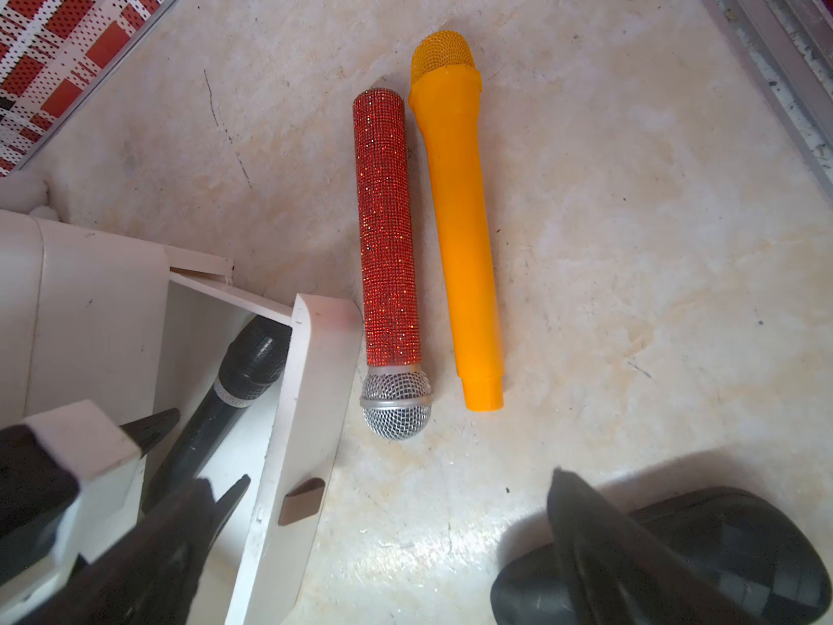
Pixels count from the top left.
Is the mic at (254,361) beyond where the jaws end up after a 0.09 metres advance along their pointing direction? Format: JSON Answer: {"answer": true}
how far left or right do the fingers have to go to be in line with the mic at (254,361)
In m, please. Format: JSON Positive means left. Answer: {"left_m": 0.098}
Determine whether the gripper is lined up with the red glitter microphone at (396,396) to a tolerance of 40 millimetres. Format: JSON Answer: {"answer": false}
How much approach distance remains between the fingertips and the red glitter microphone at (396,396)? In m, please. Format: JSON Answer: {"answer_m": 0.118}
